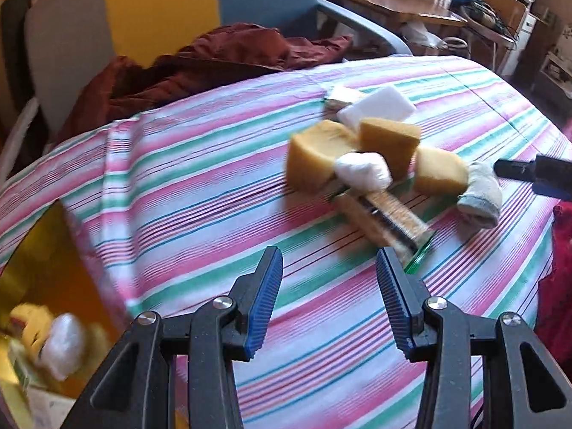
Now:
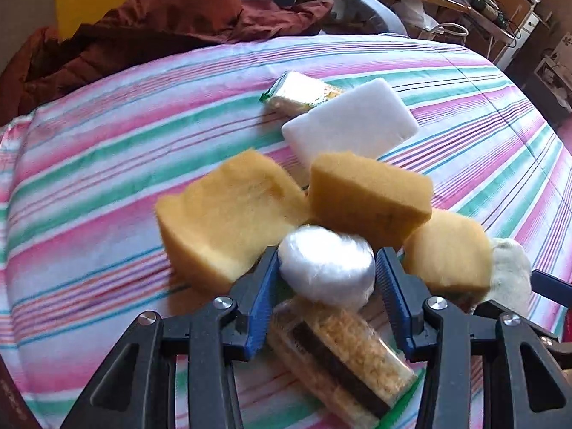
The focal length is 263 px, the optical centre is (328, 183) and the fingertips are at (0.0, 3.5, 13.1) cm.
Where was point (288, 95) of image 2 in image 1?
[337, 98]
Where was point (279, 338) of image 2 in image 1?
[349, 203]
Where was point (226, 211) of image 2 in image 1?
[322, 141]
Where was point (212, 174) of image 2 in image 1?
[312, 128]
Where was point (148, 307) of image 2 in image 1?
[269, 205]
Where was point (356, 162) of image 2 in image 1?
[380, 120]
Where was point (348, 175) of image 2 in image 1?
[377, 124]
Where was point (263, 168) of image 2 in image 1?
[336, 126]
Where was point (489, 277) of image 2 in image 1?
[467, 179]
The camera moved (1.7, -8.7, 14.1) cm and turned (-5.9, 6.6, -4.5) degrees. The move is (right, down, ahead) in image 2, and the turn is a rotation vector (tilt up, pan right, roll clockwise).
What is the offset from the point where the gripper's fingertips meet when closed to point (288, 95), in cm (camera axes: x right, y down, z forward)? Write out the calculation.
In image 1: (337, 98)
Lens distortion: too large to triangulate
Depth ≈ 21.3 cm
Right of the camera ≈ -3.5 cm
Down from the camera ≈ -7.5 cm
From the fingertips = (right, down, depth) - fingertips = (-3.5, -7.5, 21.3) - (0.0, 3.5, 13.1) = (-3.5, -11.0, 8.2) cm
Between the fingers? no
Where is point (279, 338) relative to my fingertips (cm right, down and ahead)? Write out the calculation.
In image 1: (349, 203)
Lens distortion: too large to triangulate
Depth ≈ 11.7 cm
Right of the camera ≈ -2.6 cm
Down from the camera ≈ 8.0 cm
From the fingertips = (right, down, depth) - fingertips = (-2.6, 8.0, 11.7) - (0.0, 3.5, 13.1) = (-2.6, 4.5, -1.4) cm
Between the fingers? no
